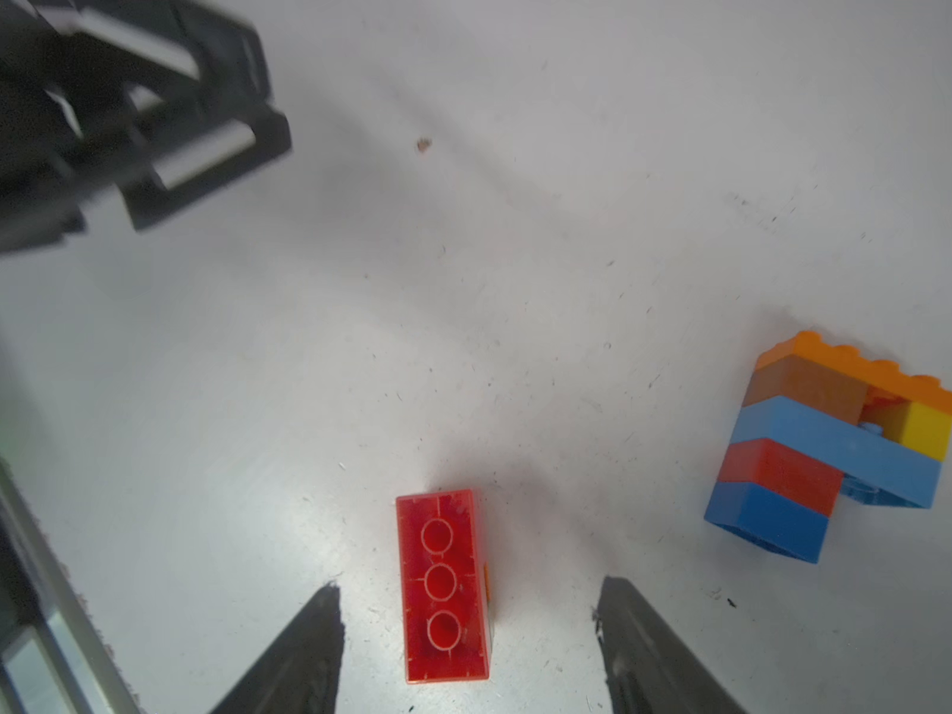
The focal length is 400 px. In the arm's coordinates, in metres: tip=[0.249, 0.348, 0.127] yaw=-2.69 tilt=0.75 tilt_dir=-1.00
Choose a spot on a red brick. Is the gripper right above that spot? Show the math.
Red brick: at (443, 587)
Where the gripper would land: (475, 562)
Gap right in the picture: about -0.013 m
Gap up in the picture: about -0.008 m
Picture right, in the arm's axes = (cos(yaw), sin(yaw)) = (cos(-2.69), sin(-2.69)) = (-0.900, -0.436)
Picture up, in the arm's axes = (-sin(yaw), cos(yaw)) = (0.436, -0.900)
Move = gap right * picture right + gap up * picture up = -0.013 * (-0.900, -0.436) + (-0.008) * (0.436, -0.900) = (0.008, 0.013) m
New position = tip + move = (0.249, 0.348) + (0.008, 0.013) = (0.257, 0.361) m
Distance to move = sqrt(0.008^2 + 0.013^2) = 0.015 m
Lined up (within 0.02 m)? 0.015 < 0.02, so yes
